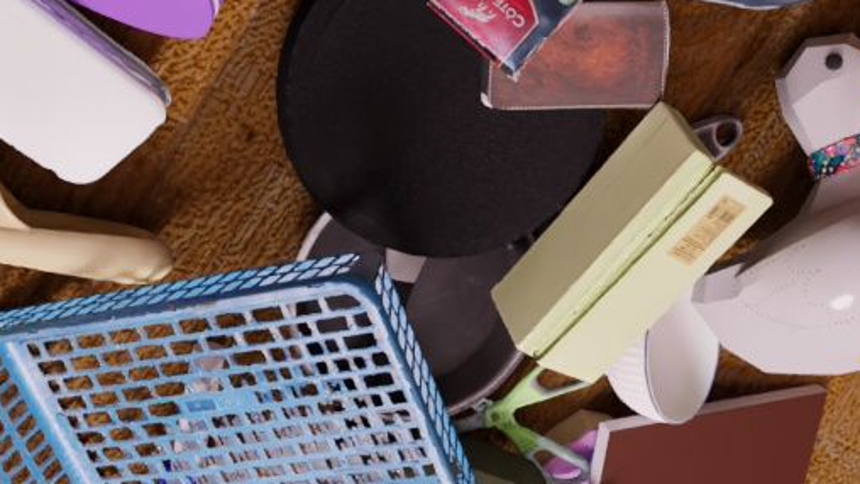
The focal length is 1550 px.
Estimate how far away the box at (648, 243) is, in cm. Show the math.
Opposite edges: (711, 150), (524, 353)
Real size ≈ 18.8 cm
Apparent size = √((711 - 524)² + (353 - 150)²) = 276 px
Distance from the camera = focal length · real size / apparent size = 1550 · 18.8 / 276 = 105.6 cm
